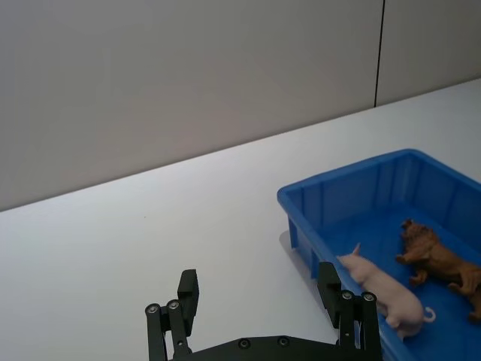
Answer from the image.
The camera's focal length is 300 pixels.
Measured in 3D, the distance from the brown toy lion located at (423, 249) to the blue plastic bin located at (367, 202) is 9 cm.
